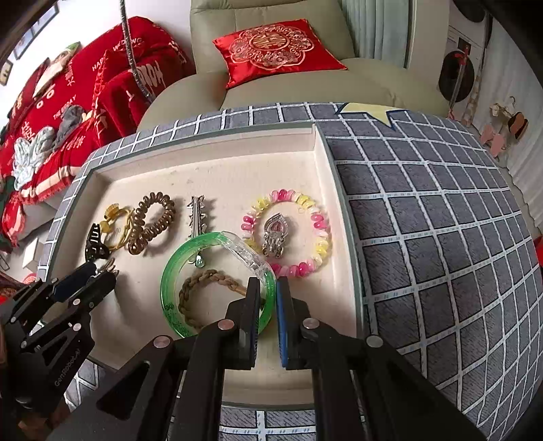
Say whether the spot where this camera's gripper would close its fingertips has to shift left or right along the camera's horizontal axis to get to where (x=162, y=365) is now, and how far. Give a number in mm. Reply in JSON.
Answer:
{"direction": "left", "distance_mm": 36}

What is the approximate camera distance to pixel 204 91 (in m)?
0.504

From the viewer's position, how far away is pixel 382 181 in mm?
171

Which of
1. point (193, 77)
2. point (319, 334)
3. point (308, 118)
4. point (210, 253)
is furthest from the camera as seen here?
point (193, 77)

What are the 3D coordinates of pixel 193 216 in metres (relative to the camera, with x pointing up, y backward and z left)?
(0.013, -0.166, 0.059)

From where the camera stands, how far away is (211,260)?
0.149 meters

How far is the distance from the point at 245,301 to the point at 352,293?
0.057 meters

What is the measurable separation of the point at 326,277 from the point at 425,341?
0.094 metres

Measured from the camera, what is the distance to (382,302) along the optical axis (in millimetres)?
122

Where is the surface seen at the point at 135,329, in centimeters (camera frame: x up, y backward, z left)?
(-7.7, -12.9, 10.3)

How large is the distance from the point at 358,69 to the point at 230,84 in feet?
1.465

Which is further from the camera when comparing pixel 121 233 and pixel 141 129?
pixel 141 129

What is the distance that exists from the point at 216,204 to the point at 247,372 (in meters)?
0.134

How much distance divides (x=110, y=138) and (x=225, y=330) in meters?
0.859

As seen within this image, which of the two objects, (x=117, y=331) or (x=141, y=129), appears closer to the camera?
(x=117, y=331)

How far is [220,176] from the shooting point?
0.628 ft

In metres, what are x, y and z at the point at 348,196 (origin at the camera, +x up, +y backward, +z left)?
(0.030, -0.167, -0.070)

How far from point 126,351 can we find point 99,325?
0.138 ft

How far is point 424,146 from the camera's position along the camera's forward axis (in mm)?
191

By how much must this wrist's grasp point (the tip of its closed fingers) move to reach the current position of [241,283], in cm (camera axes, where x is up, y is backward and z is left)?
(0.1, -0.9, 1.8)

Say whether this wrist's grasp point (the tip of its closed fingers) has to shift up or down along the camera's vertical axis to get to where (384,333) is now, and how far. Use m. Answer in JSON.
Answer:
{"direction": "down", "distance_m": 0.032}

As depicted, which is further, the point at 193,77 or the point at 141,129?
the point at 193,77

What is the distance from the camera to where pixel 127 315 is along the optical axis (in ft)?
0.441

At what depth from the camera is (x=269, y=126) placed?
176 millimetres

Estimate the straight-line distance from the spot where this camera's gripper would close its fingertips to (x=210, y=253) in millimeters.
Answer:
52

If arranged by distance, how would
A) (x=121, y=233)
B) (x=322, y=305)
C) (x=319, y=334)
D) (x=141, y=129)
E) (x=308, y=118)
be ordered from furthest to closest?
(x=141, y=129), (x=308, y=118), (x=121, y=233), (x=322, y=305), (x=319, y=334)

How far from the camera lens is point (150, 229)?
15.2 cm
